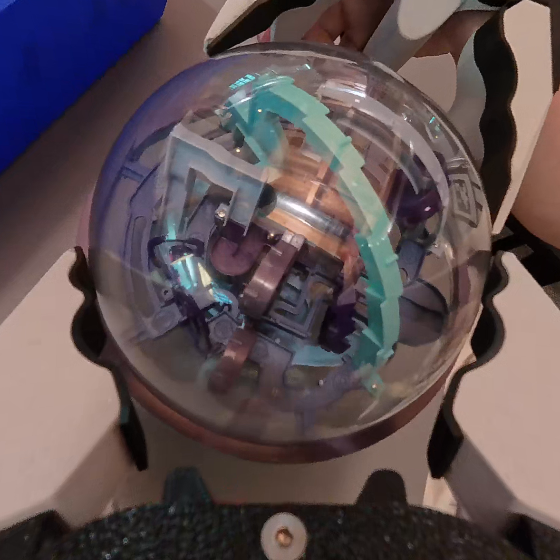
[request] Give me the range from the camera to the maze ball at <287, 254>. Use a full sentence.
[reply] In camera coordinates, the maze ball at <287, 254> has a depth of 108 millimeters.
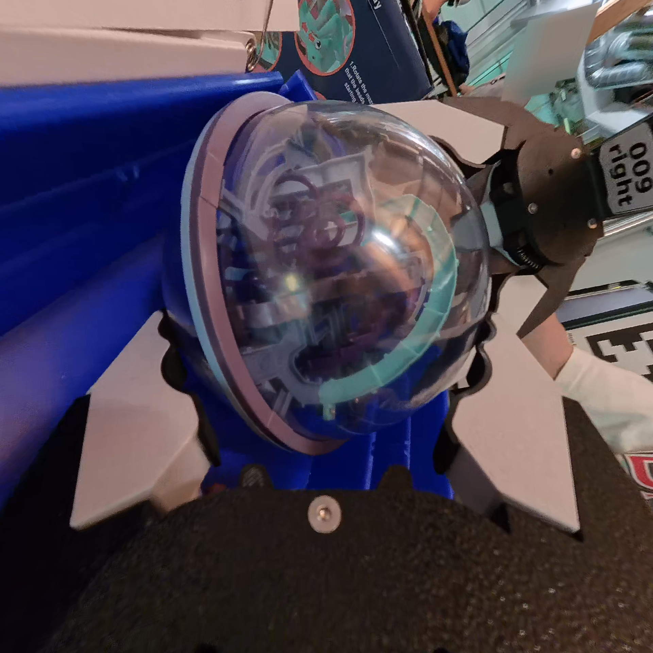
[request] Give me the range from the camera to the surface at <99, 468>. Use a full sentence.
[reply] In camera coordinates, the surface at <99, 468> has a depth of 61 millimeters.
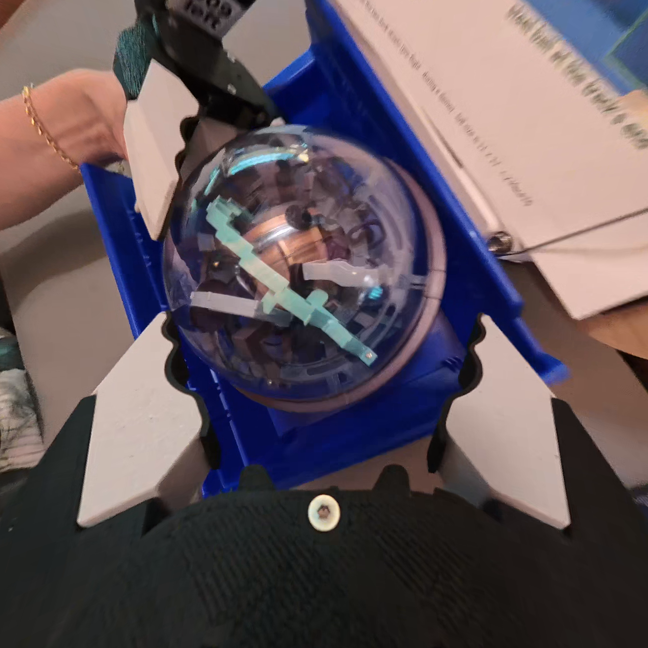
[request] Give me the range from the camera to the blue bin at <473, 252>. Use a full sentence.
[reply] In camera coordinates, the blue bin at <473, 252> has a depth of 135 millimeters.
